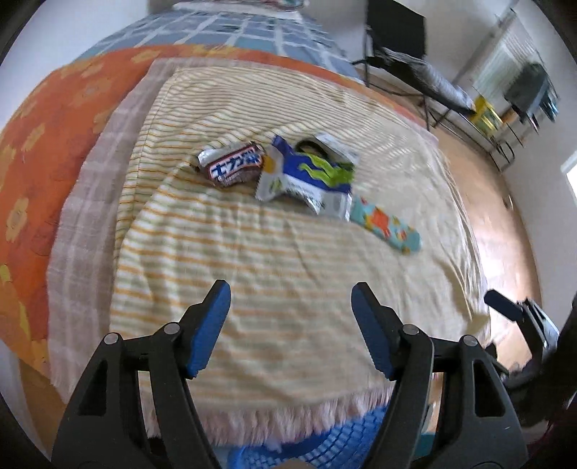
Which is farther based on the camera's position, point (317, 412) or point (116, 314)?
point (317, 412)

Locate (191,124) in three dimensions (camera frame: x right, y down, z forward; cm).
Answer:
(-11.6, -12.3, 22.5)

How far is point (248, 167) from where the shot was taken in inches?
7.97

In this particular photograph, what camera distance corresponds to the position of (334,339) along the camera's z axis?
0.587 feet

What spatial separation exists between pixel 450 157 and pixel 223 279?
1690mm

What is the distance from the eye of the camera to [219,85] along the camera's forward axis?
0.881 feet

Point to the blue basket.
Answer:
(317,444)

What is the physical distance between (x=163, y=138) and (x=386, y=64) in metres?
1.03

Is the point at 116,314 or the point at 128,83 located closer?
the point at 116,314

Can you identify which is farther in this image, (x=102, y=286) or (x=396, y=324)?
(x=102, y=286)

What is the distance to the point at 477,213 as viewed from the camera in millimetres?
1043

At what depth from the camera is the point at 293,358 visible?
0.531 feet

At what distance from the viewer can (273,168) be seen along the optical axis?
0.20 meters

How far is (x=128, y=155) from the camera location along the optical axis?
18.9 centimetres

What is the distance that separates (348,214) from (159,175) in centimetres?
20.4

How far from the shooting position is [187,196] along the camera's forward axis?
187 millimetres

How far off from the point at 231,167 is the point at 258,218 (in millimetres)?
55

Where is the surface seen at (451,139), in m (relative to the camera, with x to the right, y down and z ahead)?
(1.392, -0.763, 1.425)
